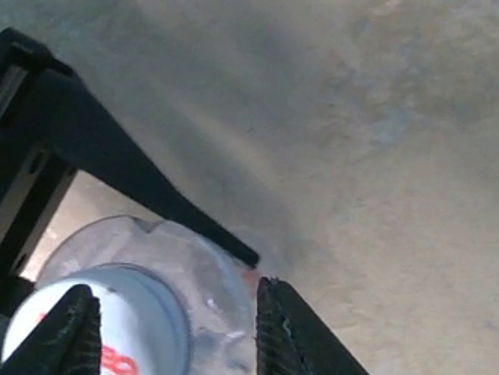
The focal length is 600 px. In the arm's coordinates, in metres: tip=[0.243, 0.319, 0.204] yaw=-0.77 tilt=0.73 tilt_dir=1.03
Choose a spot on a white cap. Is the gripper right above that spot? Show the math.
White cap: pixel (111, 353)
Spot straight below the gripper: (200, 302)
Offset right in the image ≈ -0.016 m
Offset up in the image ≈ -0.008 m
Image right, in the arm's axes = (cos(yaw), sin(yaw)) = (cos(-0.77), sin(-0.77)) = (0.718, -0.696)
Image up, in the arm's axes = (-sin(yaw), cos(yaw)) = (0.696, 0.718)
Move = offset right × image right + offset up × image up = -0.016 × (0.718, -0.696) + (-0.008) × (0.696, 0.718) = (-0.017, 0.005) m
New position = tip + move = (0.243, 0.319) + (-0.017, 0.005) = (0.226, 0.324) m
Length of the move = √((-0.017)² + 0.005²) = 0.018 m
Lined up (within 0.02 m)? 0.018 < 0.02, so yes
